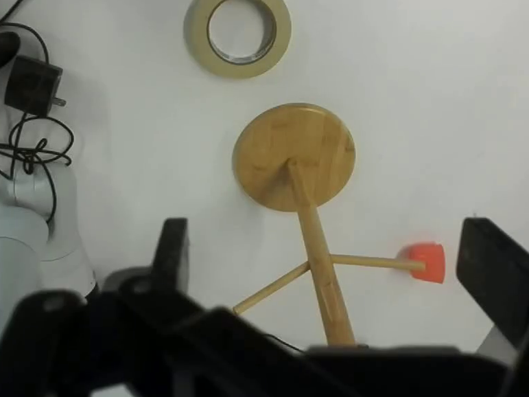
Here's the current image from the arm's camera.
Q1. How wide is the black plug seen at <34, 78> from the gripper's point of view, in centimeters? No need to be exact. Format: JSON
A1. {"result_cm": 5}

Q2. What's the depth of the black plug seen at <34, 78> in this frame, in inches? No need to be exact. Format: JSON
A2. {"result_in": 23}

